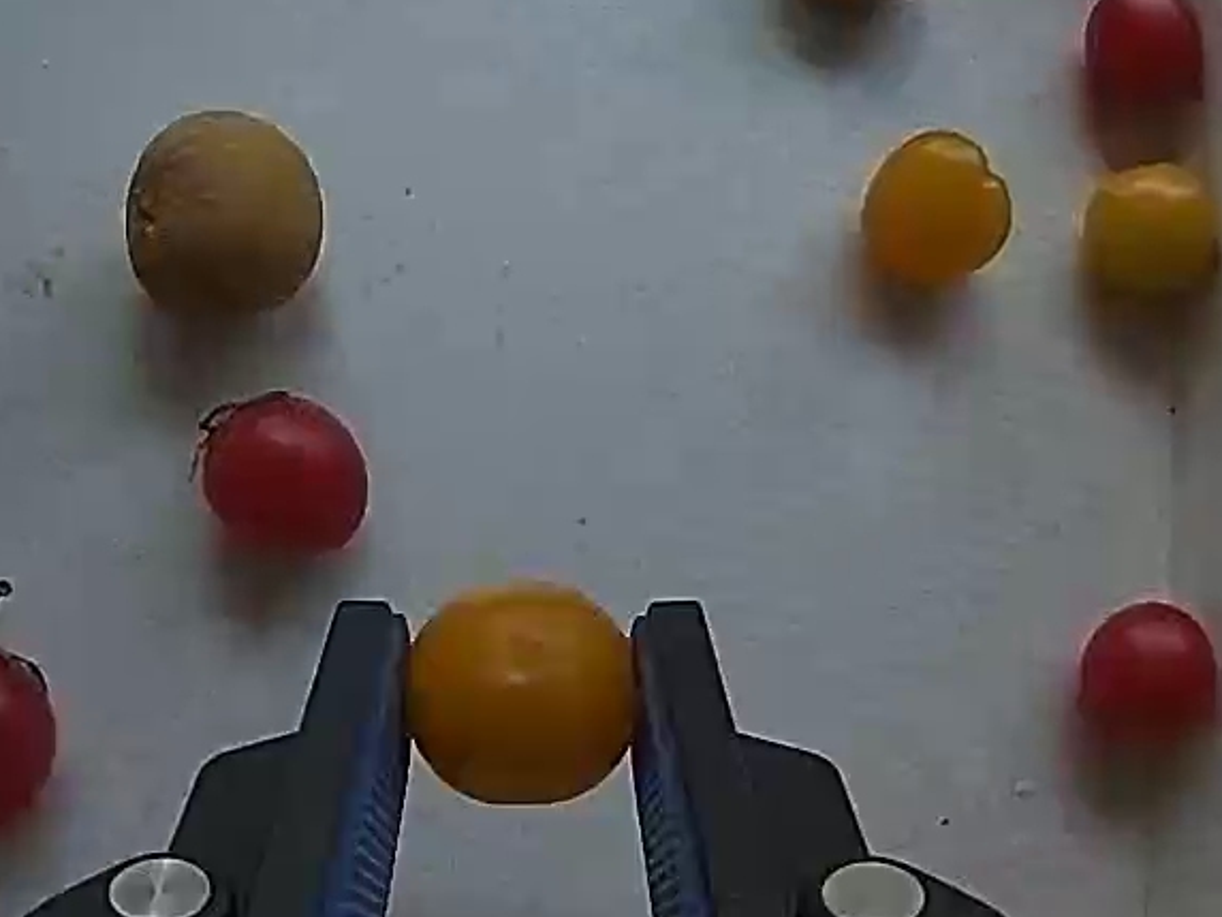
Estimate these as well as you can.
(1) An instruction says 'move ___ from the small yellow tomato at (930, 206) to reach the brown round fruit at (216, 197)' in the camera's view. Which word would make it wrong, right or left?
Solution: right
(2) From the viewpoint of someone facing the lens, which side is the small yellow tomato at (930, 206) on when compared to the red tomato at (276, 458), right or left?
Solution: left
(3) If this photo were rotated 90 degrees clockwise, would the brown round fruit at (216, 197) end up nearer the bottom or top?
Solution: top
